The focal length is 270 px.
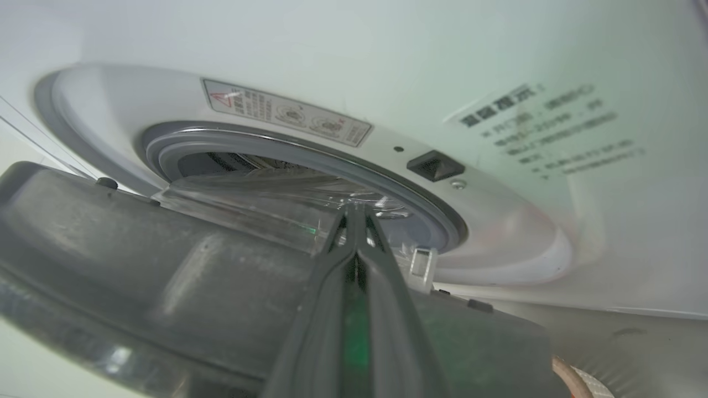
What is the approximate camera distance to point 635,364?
36.8 centimetres

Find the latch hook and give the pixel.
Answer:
(421,266)

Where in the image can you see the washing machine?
[497, 83]

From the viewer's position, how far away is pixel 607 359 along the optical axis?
0.40 m

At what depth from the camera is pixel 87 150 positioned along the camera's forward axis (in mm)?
246

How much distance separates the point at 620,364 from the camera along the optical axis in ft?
1.25

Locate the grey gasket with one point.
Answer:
(310,149)

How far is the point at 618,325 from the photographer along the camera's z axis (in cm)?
40.0

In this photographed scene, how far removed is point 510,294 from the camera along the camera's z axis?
436 mm

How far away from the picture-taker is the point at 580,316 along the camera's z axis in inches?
17.16
